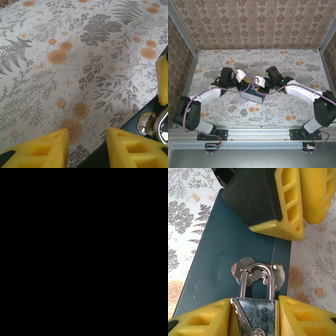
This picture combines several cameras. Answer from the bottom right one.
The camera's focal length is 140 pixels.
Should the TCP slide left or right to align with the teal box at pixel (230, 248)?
left

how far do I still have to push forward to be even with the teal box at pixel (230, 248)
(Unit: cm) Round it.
3 cm

